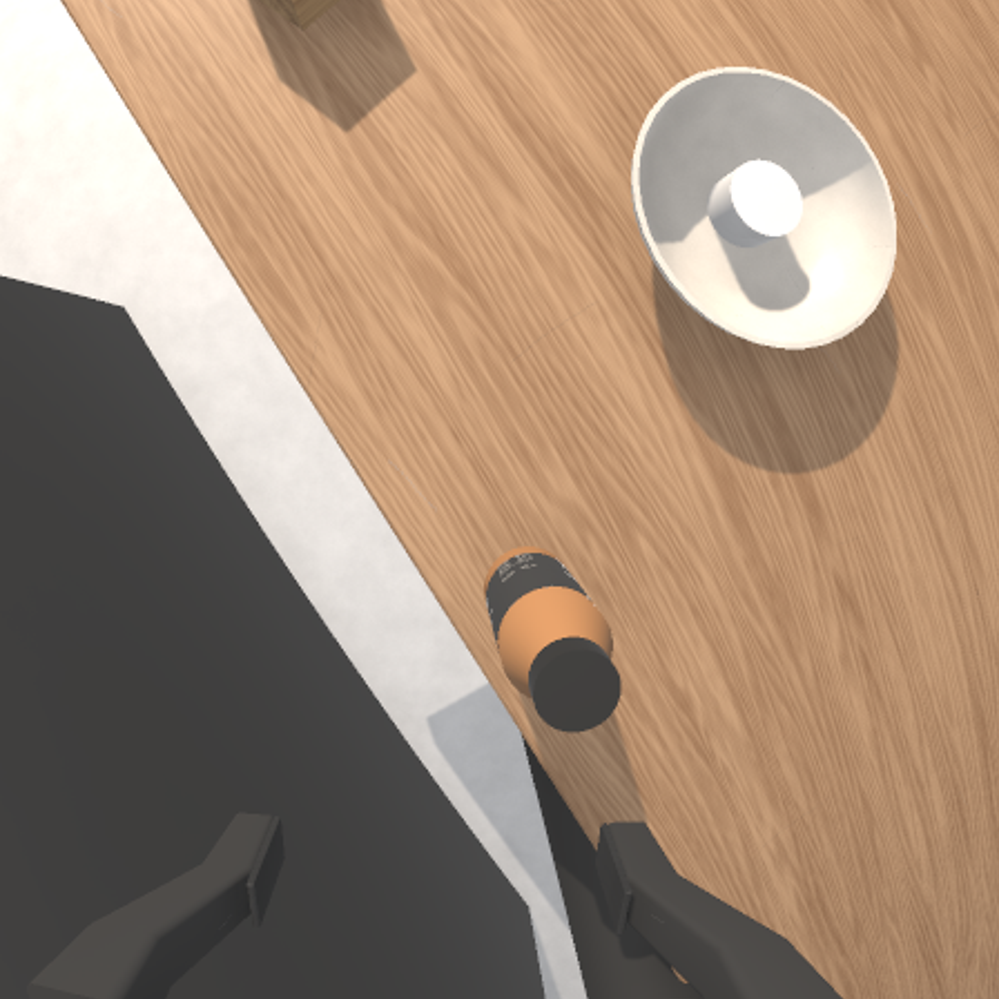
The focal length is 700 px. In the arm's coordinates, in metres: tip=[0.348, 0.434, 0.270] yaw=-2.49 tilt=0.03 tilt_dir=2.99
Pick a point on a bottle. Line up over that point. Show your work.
Bottle: pixel (551, 638)
Spot straight below the gripper: (435, 587)
Error right in the picture ≈ 0.039 m
Error up in the picture ≈ 0.012 m (as if seen from straight overhead; perspective puts the point's pixel below the landing spot)
Picture right, in the arm's axes = (cos(yaw), sin(yaw)) = (cos(-2.49), sin(-2.49)) = (-0.795, -0.606)
Picture up, in the arm's axes = (-sin(yaw), cos(yaw)) = (0.606, -0.795)
Move = error right × picture right + error up × picture up = 0.039 × (-0.795, -0.606) + 0.012 × (0.606, -0.795) = (-0.024, -0.033) m
Goal = tip + move = (0.348, 0.434) + (-0.024, -0.033) = (0.324, 0.401) m
Distance to move = √((-0.024)² + (-0.033)²) = 0.041 m
Lined up before the move (within 0.02 m)? 0.041 ≥ 0.02, so no
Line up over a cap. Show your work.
Cap: pixel (754, 204)
Spot straight below the gripper: (435, 587)
Error right in the picture ≈ 0.145 m
Error up in the picture ≈ 0.196 m
Picture right, in the arm's axes = (cos(yaw), sin(yaw)) = (cos(-2.49), sin(-2.49)) = (-0.795, -0.606)
Picture up, in the arm's axes = (-sin(yaw), cos(yaw)) = (0.606, -0.795)
Move = error right × picture right + error up × picture up = 0.145 × (-0.795, -0.606) + 0.196 × (0.606, -0.795) = (0.004, -0.244) m
Goal = tip + move = (0.348, 0.434) + (0.004, -0.244) = (0.352, 0.190) m
Distance to move = √(0.004² + (-0.244)²) = 0.244 m
Lined up before the move (within 0.02 m)? 0.244 ≥ 0.02, so no
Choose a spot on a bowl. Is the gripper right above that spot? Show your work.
Bowl: pixel (790, 270)
Spot straight below the gripper: (435, 587)
Error right in the picture ≈ 0.180 m
Error up in the picture ≈ 0.173 m
Picture right, in the arm's axes = (cos(yaw), sin(yaw)) = (cos(-2.49), sin(-2.49)) = (-0.795, -0.606)
Picture up, in the arm's axes = (-sin(yaw), cos(yaw)) = (0.606, -0.795)
Move = error right × picture right + error up × picture up = 0.180 × (-0.795, -0.606) + 0.173 × (0.606, -0.795) = (-0.038, -0.247) m
Goal = tip + move = (0.348, 0.434) + (-0.038, -0.247) = (0.310, 0.187) m
Distance to move = √((-0.038)² + (-0.247)²) = 0.250 m
Lined up (within 0.02 m)? 0.250 ≥ 0.02, so no
